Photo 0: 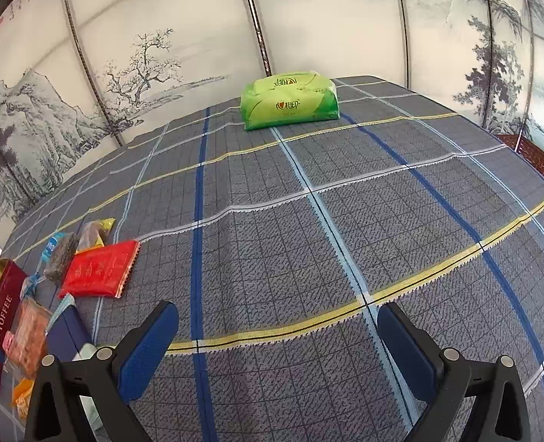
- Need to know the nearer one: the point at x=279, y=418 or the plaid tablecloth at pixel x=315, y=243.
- The point at x=279, y=418.
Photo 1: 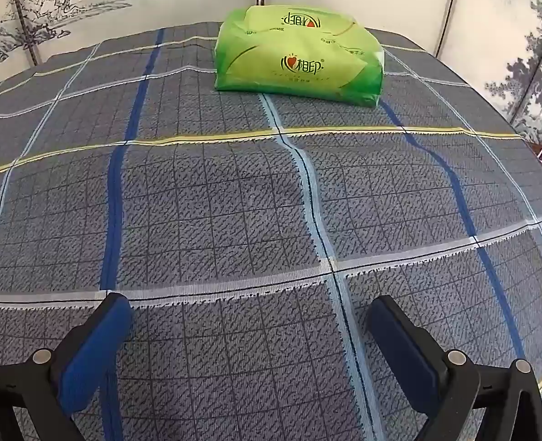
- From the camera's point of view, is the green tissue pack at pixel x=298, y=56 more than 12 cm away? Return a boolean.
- True
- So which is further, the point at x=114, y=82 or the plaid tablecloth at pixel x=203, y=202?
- The point at x=114, y=82.
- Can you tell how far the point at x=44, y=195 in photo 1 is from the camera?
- 14.0 cm.
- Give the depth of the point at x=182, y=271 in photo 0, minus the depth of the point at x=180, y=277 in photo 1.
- 4.7 cm.
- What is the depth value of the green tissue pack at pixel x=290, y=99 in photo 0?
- 28.8 cm.
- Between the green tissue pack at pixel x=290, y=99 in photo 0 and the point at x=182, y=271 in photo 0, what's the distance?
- 25.2 cm.
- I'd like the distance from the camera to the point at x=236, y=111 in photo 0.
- 41.8 cm.
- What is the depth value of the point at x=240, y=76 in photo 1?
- 19.8 cm.
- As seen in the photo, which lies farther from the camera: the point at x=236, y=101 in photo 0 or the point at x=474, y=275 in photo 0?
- The point at x=236, y=101 in photo 0.
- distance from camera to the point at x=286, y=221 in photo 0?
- 18.3 cm.
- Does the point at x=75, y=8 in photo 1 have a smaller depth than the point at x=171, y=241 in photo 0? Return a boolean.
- False
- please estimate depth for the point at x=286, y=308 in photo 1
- 11.8 cm.
